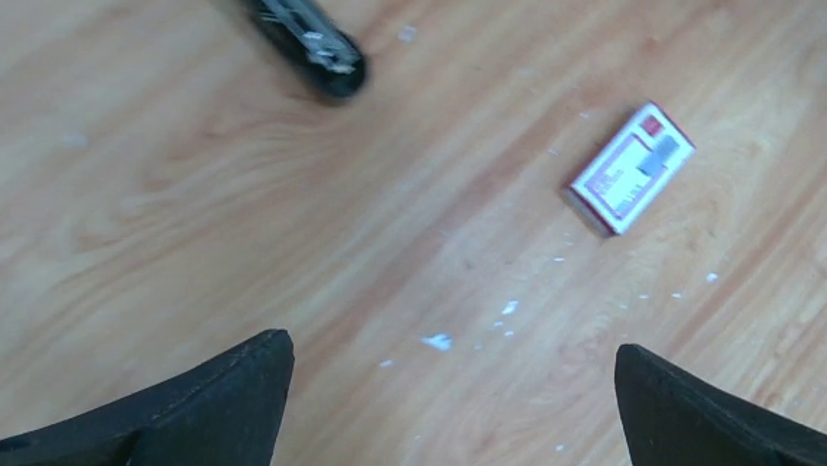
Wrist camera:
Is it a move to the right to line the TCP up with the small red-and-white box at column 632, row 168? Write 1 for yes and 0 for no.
1
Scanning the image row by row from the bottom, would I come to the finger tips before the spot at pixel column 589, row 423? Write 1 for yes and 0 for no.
0
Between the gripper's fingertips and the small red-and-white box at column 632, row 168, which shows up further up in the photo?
the small red-and-white box at column 632, row 168
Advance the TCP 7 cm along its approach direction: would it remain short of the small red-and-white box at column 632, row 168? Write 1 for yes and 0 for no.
1
